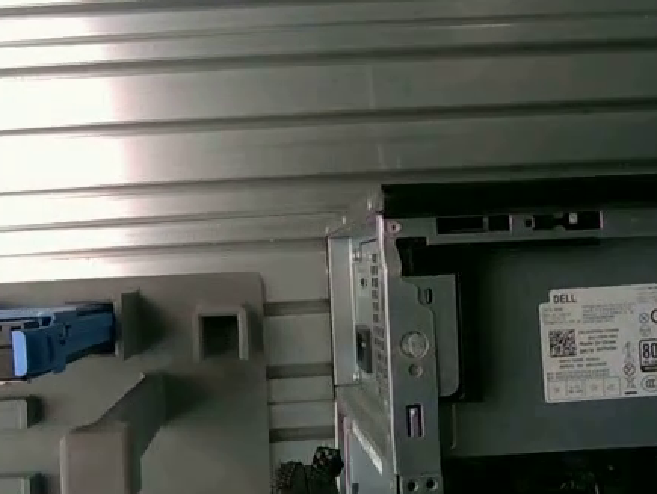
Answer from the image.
[request] What's the z-distance of point (298, 142) from the camera?
A) 87 mm
B) 379 mm
C) 232 mm
D) 142 mm
[reply] B
[request] how far is point (172, 419) from point (408, 487) in real life
A) 41 mm
B) 193 mm
C) 88 mm
[reply] B
[request] What distance is point (213, 189) from the camera at?
A) 171 mm
B) 808 mm
C) 1759 mm
D) 371 mm
[reply] D
[request] Find out if point (284, 109) is farther than 200 mm from the camera
A) No
B) Yes
[reply] B
[request] Is point (441, 227) less than 470 mm away from where the picture was taken?
A) No
B) Yes
[reply] B
